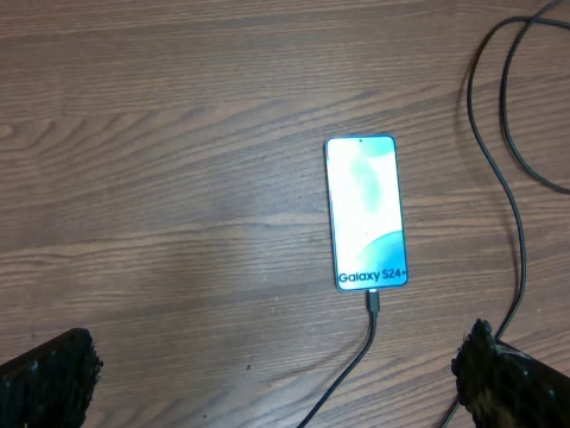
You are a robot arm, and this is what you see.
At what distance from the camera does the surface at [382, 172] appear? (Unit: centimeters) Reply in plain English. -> It's roughly 40.2 centimetres from the lens.
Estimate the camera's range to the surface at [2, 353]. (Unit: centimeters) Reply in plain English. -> It's roughly 35.5 centimetres from the lens.
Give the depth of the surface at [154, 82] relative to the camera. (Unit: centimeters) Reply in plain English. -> 39.2 centimetres, roughly.
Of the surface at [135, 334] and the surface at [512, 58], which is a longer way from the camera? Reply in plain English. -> The surface at [512, 58], it's more distant.
